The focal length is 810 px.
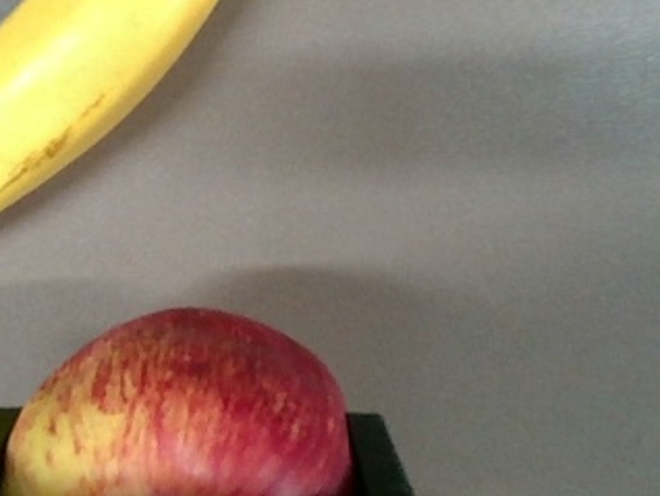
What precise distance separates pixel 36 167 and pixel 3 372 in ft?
0.24

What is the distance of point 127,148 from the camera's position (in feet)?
0.69

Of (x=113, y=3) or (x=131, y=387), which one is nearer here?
(x=131, y=387)

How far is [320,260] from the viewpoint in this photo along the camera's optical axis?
0.22m

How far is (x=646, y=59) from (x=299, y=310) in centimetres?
11.3

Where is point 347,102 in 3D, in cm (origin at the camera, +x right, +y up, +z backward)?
(0.4, 3.9, -21.2)

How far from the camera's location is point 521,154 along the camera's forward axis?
0.719ft

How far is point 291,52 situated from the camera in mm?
208

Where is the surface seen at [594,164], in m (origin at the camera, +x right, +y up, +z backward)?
(0.070, 0.023, -0.221)

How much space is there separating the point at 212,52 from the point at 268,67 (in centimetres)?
1.5

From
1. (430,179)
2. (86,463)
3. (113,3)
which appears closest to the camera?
(86,463)

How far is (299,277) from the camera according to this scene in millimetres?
220

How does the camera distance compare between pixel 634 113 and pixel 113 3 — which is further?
pixel 634 113

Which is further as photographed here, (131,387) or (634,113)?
(634,113)

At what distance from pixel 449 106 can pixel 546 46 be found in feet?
0.10

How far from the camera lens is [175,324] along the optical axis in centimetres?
14.8

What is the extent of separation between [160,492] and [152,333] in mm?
29

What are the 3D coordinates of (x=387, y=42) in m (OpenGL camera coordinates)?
(0.015, 0.054, -0.210)

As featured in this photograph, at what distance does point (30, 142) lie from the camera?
0.17 metres

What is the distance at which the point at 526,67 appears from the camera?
21.5cm

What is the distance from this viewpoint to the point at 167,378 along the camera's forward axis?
0.13m

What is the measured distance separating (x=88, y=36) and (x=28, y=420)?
0.268ft

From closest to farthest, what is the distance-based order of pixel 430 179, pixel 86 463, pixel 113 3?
pixel 86 463, pixel 113 3, pixel 430 179
